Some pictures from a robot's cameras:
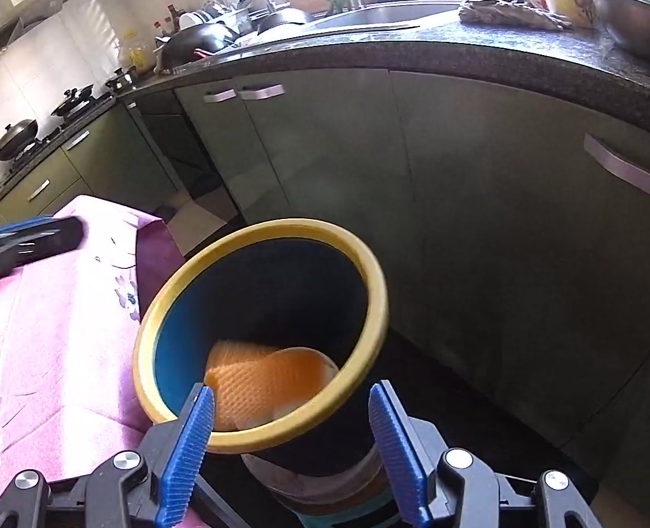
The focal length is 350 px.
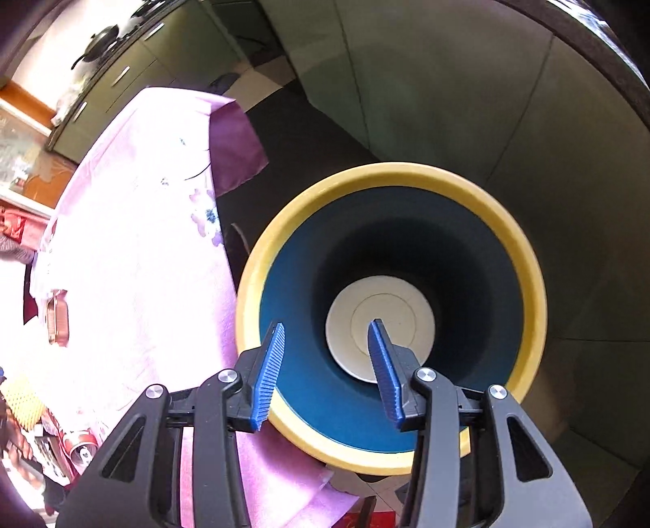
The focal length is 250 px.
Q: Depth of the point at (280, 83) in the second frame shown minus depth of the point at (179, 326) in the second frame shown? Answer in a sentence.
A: From the camera, the point at (280, 83) in the second frame shown is more distant than the point at (179, 326) in the second frame shown by 93.9 centimetres.
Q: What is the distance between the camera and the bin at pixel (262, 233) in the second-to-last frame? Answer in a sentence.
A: Relative to the camera, the bin at pixel (262, 233) in the second-to-last frame sits at a depth of 36.5 centimetres.
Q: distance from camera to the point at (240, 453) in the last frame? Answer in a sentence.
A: Along the camera's viewing axis, the point at (240, 453) in the last frame is 15.6 centimetres out.
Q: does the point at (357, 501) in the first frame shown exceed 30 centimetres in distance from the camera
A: yes
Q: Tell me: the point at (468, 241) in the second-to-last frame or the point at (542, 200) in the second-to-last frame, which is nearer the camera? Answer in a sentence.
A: Of the point at (468, 241) in the second-to-last frame and the point at (542, 200) in the second-to-last frame, the shallower in depth is the point at (542, 200) in the second-to-last frame.
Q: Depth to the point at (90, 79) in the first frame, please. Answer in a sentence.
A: The distance between the lens and the point at (90, 79) in the first frame is 166.2 centimetres.
